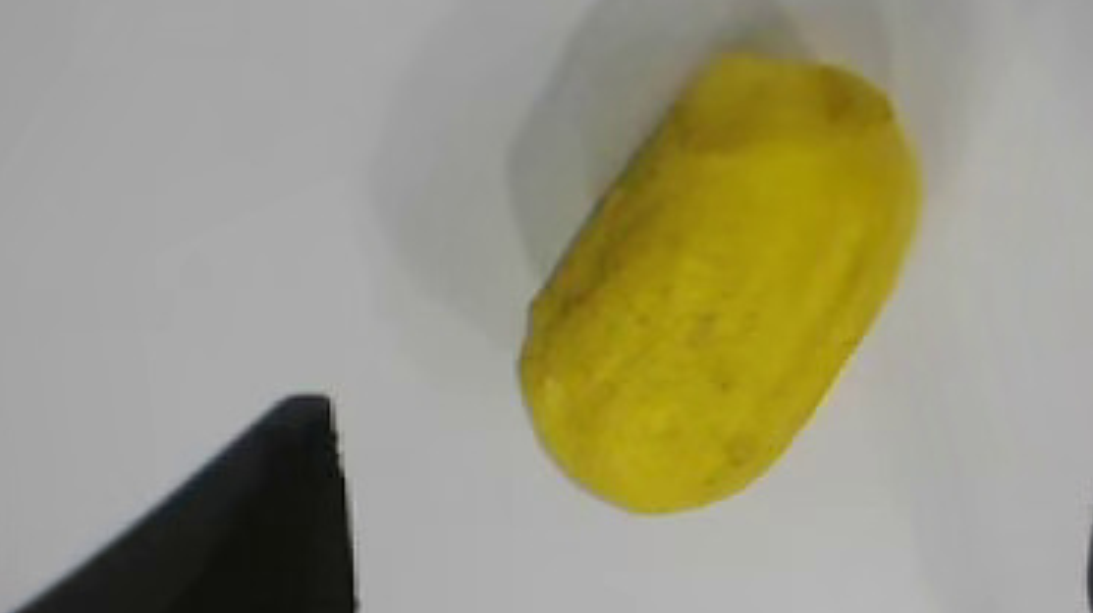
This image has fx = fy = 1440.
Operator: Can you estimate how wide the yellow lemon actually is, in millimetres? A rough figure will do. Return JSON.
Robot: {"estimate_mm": 41}
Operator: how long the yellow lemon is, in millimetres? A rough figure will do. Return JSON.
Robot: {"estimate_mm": 69}
